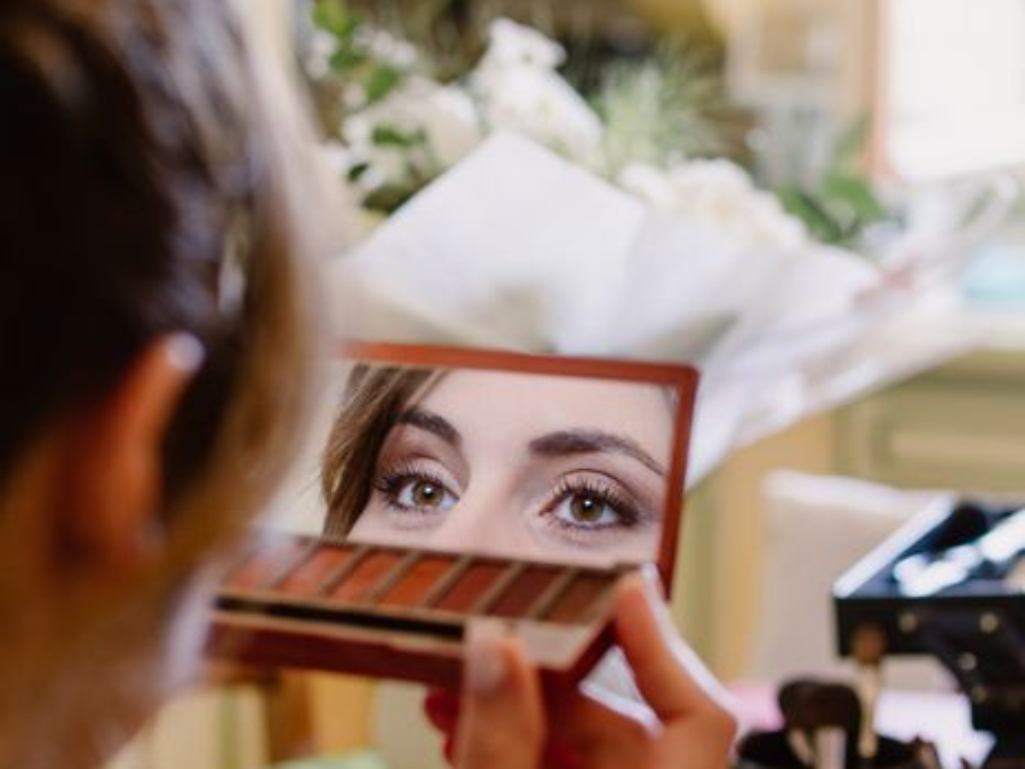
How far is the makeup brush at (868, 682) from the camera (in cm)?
106.6
